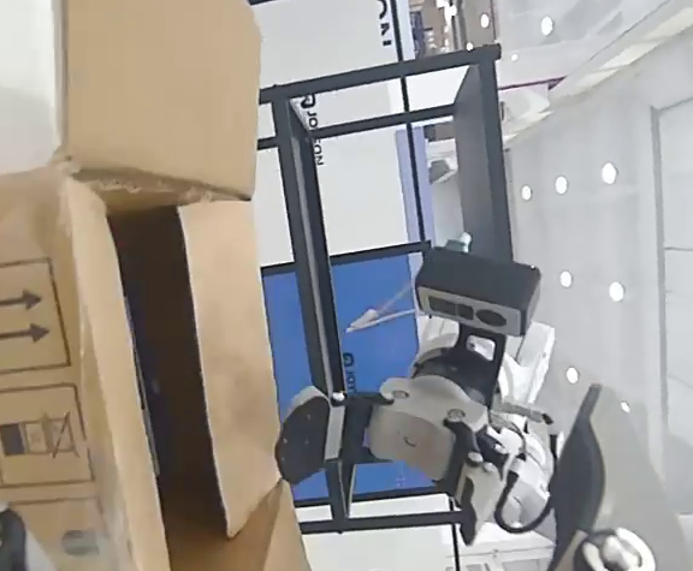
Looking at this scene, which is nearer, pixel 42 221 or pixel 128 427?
pixel 42 221

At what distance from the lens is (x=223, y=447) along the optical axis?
0.374 meters

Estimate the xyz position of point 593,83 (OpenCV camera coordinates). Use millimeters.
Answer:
(2313, -1880, 5802)

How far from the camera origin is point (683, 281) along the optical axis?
17.306ft

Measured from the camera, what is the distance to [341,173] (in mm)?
3246

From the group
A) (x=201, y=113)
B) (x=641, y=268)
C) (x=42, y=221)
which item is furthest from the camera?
(x=641, y=268)

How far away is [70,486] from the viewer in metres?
0.171

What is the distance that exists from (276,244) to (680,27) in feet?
12.573

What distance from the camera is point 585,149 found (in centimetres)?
628.4

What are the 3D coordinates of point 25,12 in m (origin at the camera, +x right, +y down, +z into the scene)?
(-0.251, -0.215, 0.457)

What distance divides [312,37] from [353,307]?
1.513 metres

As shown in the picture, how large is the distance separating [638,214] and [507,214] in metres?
5.337

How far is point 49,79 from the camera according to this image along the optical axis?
1.572 ft

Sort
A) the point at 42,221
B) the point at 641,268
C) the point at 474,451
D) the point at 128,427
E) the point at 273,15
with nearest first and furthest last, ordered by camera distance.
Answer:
the point at 42,221 < the point at 128,427 < the point at 474,451 < the point at 273,15 < the point at 641,268

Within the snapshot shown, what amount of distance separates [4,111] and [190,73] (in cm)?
24.0

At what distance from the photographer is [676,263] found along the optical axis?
534.6 cm

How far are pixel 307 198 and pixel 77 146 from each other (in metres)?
1.073

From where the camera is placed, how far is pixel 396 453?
1.191 ft

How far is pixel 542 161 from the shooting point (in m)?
6.854

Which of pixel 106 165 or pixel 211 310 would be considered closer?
pixel 106 165

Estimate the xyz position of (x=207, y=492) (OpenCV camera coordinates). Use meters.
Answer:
(-0.110, 0.163, 0.434)

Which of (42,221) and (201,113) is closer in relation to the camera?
(42,221)

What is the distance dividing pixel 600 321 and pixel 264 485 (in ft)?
20.859
